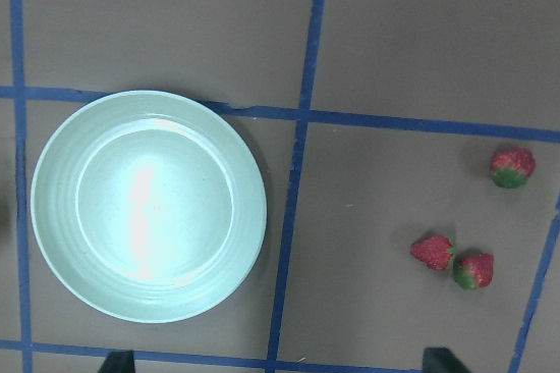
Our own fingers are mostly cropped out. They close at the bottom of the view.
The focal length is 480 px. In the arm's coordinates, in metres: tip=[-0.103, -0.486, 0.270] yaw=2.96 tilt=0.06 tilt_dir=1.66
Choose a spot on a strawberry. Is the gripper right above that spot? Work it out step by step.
Strawberry: at (512, 165)
Going straight down, the gripper lands at: (258, 209)
Error right in the picture: about 0.206 m
Error up in the picture: about 0.035 m
Picture right, in the arm's axes = (cos(yaw), sin(yaw)) = (cos(2.96), sin(2.96)) = (-0.984, 0.181)
Picture up, in the arm's axes = (-sin(yaw), cos(yaw)) = (-0.181, -0.984)
Move = error right * picture right + error up * picture up = 0.206 * (-0.984, 0.181) + 0.035 * (-0.181, -0.984) = (-0.209, 0.003) m
New position = tip + move = (-0.103, -0.486) + (-0.209, 0.003) = (-0.312, -0.483) m
Distance to move = sqrt((-0.209)^2 + 0.003^2) = 0.209 m
Lined up (within 0.02 m)? 0.209 >= 0.02, so no
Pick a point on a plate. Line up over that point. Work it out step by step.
Plate: at (150, 204)
Going straight down, the gripper lands at: (258, 209)
Error right in the picture: about -0.093 m
Error up in the picture: about 0.004 m
Picture right, in the arm's axes = (cos(yaw), sin(yaw)) = (cos(2.96), sin(2.96)) = (-0.984, 0.181)
Picture up, in the arm's axes = (-sin(yaw), cos(yaw)) = (-0.181, -0.984)
Move = error right * picture right + error up * picture up = -0.093 * (-0.984, 0.181) + 0.004 * (-0.181, -0.984) = (0.091, -0.021) m
New position = tip + move = (-0.103, -0.486) + (0.091, -0.021) = (-0.012, -0.507) m
Distance to move = sqrt(0.091^2 + (-0.021)^2) = 0.093 m
Already lined up (within 0.02 m)? 0.093 >= 0.02, so no
